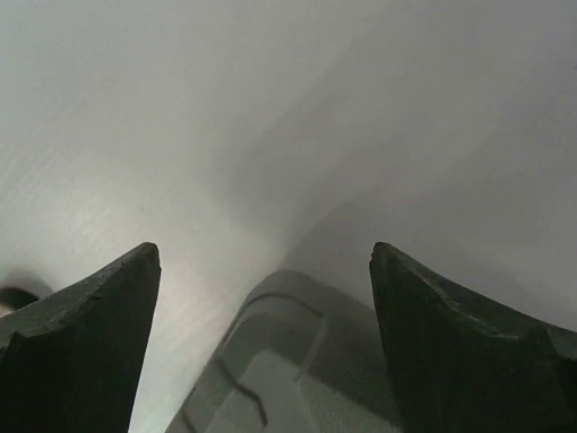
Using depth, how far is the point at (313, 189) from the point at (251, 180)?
2.4 cm
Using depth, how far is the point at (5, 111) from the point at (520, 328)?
19.4 cm
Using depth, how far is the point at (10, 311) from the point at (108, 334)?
11.7 cm
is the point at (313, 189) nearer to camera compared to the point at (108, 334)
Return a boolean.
false
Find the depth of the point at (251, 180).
16.5 cm
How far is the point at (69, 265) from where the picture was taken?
19.0 cm
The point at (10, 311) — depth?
18.5 cm
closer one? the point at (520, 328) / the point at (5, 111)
the point at (520, 328)
